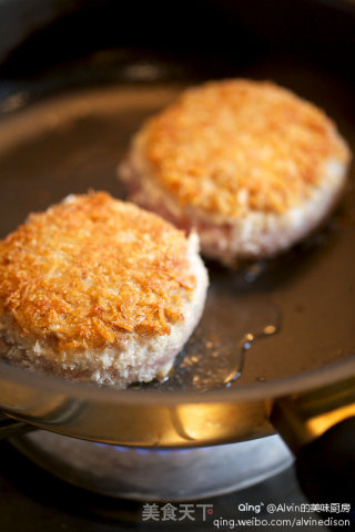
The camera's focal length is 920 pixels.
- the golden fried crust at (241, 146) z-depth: 37.6cm.
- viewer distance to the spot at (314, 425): 27.0cm.
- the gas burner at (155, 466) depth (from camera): 31.0cm.
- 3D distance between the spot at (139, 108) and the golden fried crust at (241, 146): 8.8cm.
